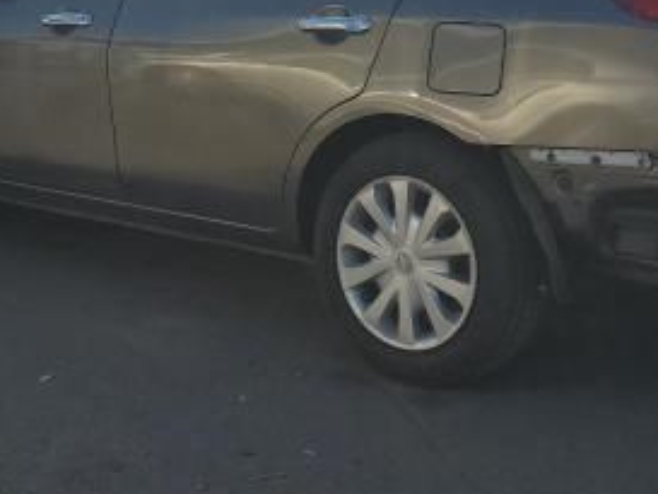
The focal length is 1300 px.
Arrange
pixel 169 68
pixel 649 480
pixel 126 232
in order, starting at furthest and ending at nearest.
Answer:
pixel 126 232 → pixel 169 68 → pixel 649 480

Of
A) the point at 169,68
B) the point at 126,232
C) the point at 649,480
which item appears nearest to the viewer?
the point at 649,480

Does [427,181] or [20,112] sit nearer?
[427,181]

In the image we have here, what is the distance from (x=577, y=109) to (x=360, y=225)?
0.79m

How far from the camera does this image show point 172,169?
14.2ft

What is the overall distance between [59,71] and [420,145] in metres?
1.57

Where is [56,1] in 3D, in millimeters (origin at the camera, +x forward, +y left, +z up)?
(4610, 977, 880)

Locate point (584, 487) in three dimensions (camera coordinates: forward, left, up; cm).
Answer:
(322, -62, -58)

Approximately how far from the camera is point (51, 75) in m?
4.62

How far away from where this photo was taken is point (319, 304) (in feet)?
15.2

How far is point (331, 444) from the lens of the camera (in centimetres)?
348

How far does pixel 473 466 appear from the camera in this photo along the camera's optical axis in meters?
3.33

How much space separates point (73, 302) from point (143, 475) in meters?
1.48

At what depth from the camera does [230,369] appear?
401 centimetres

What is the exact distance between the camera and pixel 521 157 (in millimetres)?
3489

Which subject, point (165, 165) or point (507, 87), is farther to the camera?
point (165, 165)

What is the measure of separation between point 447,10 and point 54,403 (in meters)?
1.57

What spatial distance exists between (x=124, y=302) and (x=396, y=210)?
1.33 m

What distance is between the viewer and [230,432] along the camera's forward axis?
3.55m

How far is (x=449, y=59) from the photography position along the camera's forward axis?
356cm

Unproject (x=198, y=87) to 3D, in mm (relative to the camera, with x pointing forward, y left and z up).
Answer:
(4148, 418, 510)

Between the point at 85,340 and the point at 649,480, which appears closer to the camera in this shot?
the point at 649,480

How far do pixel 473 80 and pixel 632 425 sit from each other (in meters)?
1.03
